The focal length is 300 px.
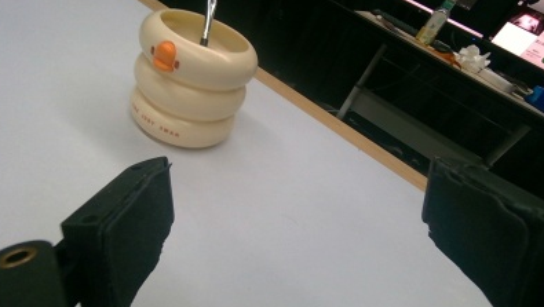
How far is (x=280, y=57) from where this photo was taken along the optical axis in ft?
6.869

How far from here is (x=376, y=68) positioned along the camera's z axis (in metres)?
1.599

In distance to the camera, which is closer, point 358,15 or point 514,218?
point 514,218

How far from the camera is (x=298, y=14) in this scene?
6.138 feet

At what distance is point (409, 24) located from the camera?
4.950 ft

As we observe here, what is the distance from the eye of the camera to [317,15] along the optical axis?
1965 millimetres

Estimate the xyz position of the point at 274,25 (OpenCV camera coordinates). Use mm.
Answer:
(14, -689, 1601)

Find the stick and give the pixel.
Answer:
(210,13)

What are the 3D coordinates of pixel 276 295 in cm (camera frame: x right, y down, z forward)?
(0.3, 9.9, 20.9)

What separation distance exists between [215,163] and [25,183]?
0.468 feet

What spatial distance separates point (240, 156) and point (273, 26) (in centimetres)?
146.1

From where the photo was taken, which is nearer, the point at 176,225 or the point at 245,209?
the point at 176,225

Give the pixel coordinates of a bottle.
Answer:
[437, 21]

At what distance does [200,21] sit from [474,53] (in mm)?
1234

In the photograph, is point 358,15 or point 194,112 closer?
point 194,112

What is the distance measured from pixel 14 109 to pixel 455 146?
184.8cm

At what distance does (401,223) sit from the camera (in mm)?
335

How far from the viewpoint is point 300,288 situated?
22.1 centimetres

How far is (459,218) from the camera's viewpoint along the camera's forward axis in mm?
79
